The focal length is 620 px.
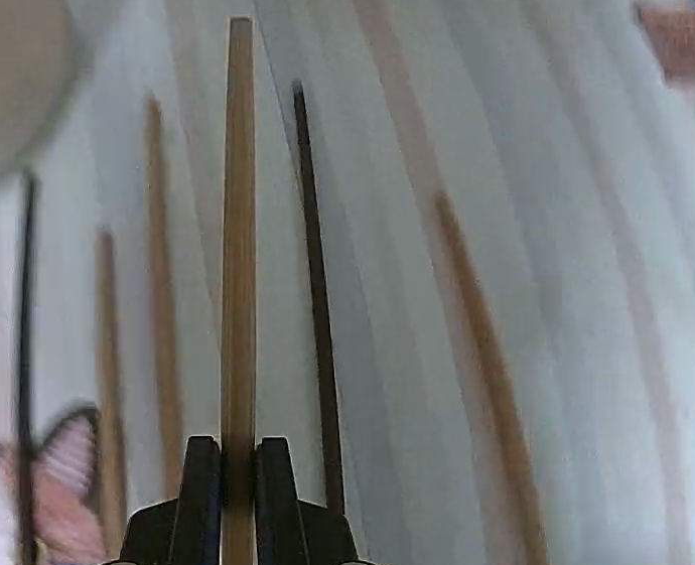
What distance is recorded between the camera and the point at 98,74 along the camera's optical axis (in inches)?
9.23

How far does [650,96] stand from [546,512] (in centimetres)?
19.1

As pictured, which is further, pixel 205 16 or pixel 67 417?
pixel 205 16

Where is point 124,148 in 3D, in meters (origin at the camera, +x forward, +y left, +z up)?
(0.227, 0.085, 0.053)

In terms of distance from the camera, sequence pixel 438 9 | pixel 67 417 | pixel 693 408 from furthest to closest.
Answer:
pixel 438 9 → pixel 693 408 → pixel 67 417

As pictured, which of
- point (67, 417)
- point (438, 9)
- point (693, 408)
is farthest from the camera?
point (438, 9)

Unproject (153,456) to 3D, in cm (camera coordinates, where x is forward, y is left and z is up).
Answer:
(19.9, 6.5, -6.0)

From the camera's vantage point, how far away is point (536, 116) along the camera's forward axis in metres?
0.25

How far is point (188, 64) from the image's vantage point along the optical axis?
239mm

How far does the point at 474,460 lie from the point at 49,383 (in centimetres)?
15.4

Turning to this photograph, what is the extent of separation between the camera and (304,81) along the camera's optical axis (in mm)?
242

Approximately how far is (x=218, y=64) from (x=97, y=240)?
8.7 centimetres

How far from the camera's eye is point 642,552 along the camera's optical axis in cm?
20.9

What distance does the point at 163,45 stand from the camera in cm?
24.1

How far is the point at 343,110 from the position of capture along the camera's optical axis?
0.790 feet

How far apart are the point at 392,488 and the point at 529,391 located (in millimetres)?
61

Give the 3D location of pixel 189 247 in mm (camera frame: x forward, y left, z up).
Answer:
(220, 57, 13)

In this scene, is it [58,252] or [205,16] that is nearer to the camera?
[58,252]

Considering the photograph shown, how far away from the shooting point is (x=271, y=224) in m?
0.23

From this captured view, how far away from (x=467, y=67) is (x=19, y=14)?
17.8 centimetres

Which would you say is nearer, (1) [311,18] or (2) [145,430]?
(2) [145,430]

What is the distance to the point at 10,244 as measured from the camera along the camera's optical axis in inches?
8.37

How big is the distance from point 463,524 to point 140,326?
5.28 inches
